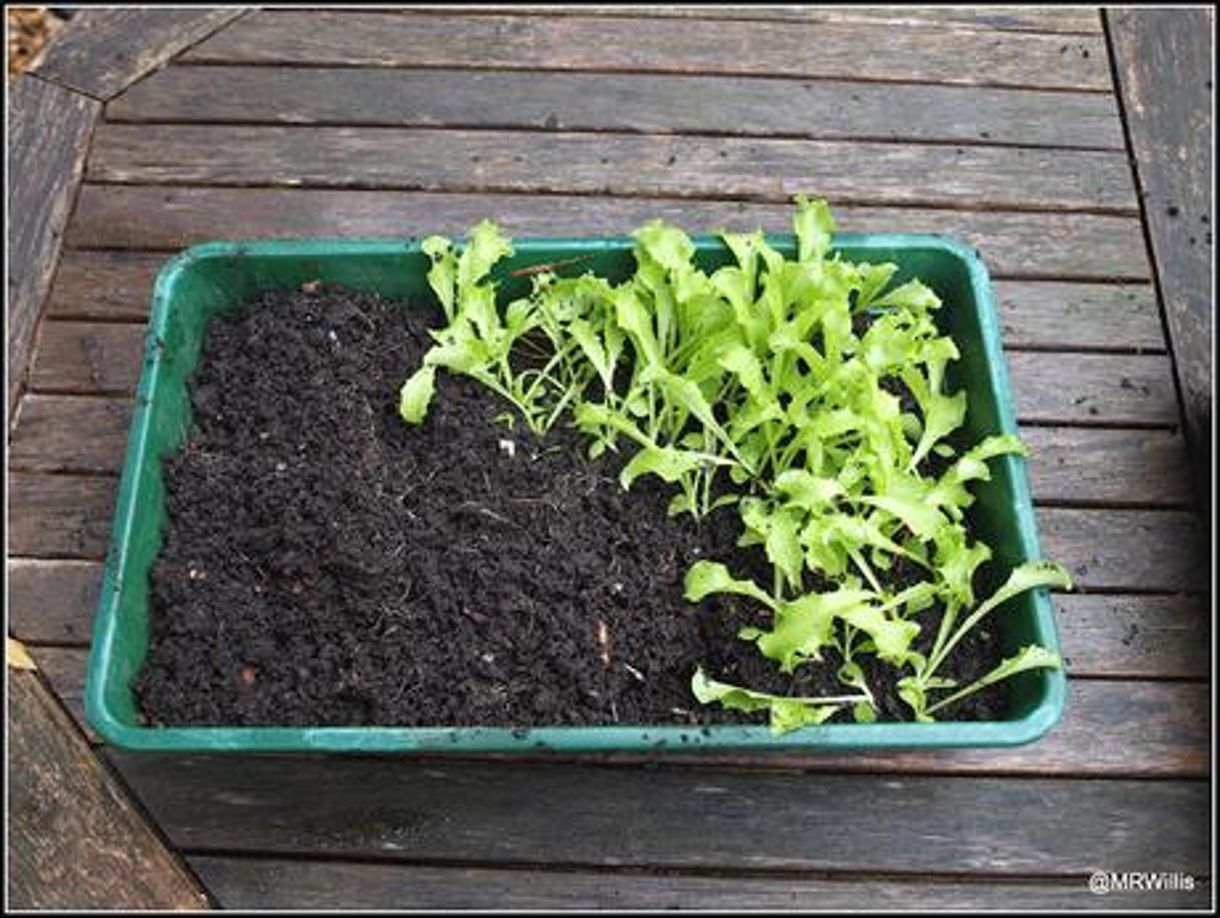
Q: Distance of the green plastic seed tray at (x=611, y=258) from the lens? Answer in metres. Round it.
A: ~0.77 m
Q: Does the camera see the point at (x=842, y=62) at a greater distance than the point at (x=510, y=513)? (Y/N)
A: Y
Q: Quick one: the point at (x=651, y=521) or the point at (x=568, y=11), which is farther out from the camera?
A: The point at (x=568, y=11)
